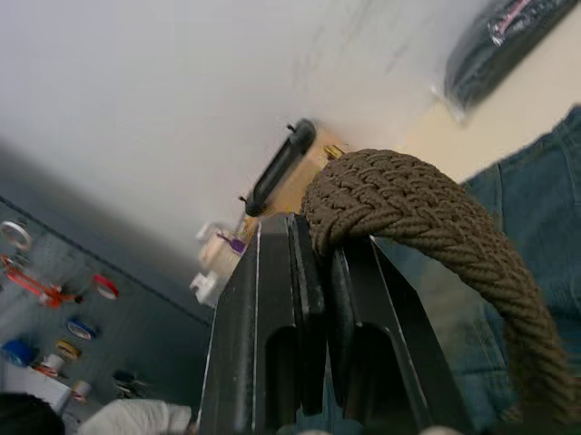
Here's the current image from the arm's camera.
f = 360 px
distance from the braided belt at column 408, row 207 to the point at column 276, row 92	25.1 inches
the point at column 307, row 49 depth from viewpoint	24.0 inches
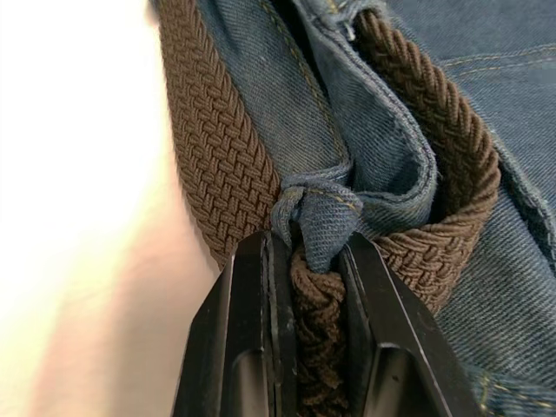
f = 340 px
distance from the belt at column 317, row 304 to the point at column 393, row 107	2.1 inches
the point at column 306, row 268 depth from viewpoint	2.9 inches
